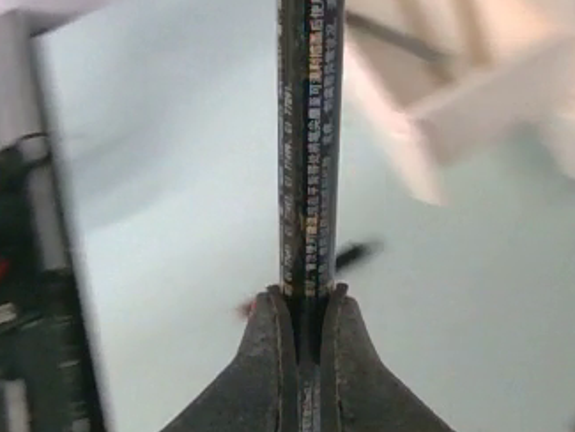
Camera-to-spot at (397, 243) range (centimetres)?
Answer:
I'd say 56.4 cm.
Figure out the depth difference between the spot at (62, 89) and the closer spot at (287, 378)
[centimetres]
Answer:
It's 68.1 cm farther away.
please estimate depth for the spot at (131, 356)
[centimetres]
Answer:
The camera is 59.5 cm from the spot at (131, 356).
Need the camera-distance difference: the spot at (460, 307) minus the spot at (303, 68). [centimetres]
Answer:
By about 41.5 cm.
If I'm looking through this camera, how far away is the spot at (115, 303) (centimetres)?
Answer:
62.5 cm.
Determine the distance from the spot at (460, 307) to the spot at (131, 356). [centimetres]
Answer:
Straight line: 25.5 cm.
